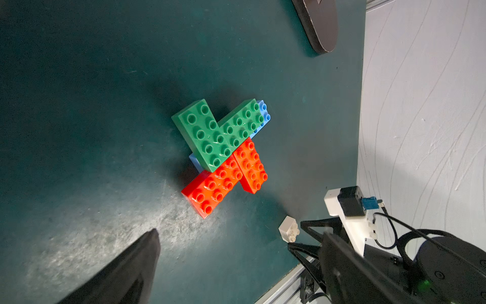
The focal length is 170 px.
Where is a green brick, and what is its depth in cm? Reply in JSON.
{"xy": [198, 127], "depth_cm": 15.8}
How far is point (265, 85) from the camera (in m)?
0.269
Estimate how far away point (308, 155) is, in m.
0.371
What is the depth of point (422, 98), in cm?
51.6
